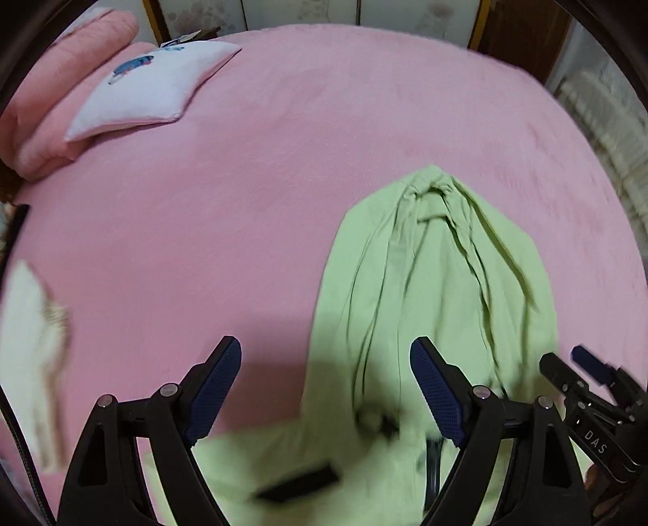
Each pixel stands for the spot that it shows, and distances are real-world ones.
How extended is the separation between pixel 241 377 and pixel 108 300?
0.20 m

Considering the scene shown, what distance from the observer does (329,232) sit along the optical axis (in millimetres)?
245

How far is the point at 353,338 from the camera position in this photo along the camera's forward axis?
0.20 meters

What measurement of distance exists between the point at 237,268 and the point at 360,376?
0.15 meters

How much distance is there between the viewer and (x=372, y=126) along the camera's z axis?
0.31 meters

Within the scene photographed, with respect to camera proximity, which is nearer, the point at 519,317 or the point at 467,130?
the point at 519,317

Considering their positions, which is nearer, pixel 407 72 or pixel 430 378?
pixel 430 378

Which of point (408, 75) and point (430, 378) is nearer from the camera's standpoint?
point (430, 378)

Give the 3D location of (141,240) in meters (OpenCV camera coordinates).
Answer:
(-0.228, -0.042, 0.252)

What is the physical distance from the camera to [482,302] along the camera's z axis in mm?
205

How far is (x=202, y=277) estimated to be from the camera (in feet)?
0.76

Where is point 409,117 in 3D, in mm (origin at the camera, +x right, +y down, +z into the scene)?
(136, -244, 317)

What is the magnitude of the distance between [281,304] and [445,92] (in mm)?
503

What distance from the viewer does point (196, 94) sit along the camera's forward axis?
1.282ft

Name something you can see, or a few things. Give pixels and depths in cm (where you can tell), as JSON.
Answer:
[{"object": "folded cream garment", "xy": [28, 352]}, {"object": "rolled pink blanket", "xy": [52, 101]}, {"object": "light green hooded jacket", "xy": [438, 283], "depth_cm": 20.4}, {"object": "pink bed", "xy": [251, 194], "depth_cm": 26.8}, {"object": "white pillow", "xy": [158, 85]}]

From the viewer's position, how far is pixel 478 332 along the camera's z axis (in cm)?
18.6

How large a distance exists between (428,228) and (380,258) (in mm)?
63

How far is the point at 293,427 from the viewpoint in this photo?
18.0 centimetres
